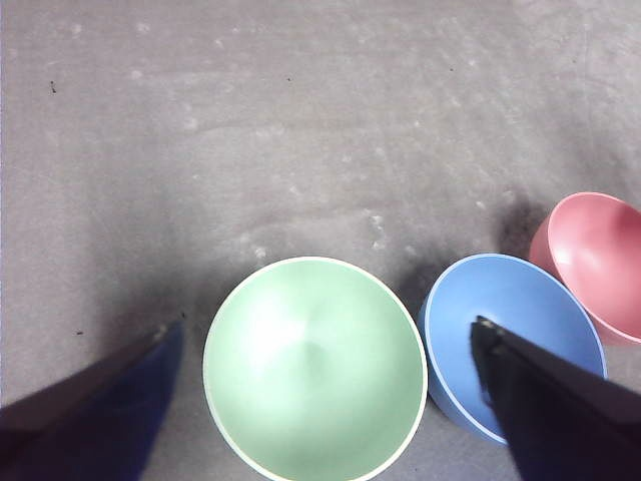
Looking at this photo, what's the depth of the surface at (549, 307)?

about 39.3 cm

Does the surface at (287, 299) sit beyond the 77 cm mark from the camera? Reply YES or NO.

NO

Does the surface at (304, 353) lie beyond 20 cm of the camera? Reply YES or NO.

YES

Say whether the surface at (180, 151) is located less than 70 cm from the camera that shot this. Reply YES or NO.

YES

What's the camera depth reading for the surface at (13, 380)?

about 31.7 cm

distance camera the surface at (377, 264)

about 43.4 cm

